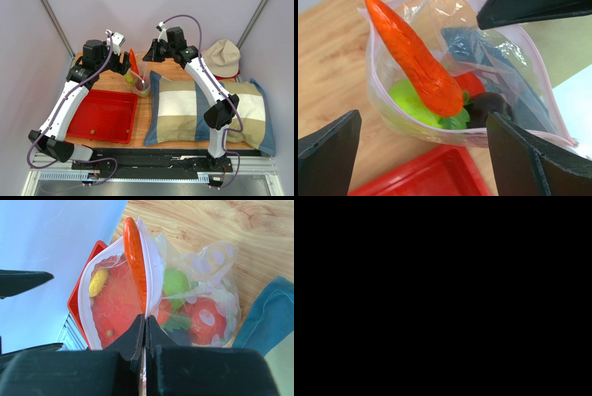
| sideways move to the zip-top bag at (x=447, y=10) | right: 19 mm |
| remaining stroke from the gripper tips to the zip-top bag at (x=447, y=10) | 105 mm |
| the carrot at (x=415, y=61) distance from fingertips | 56 mm |
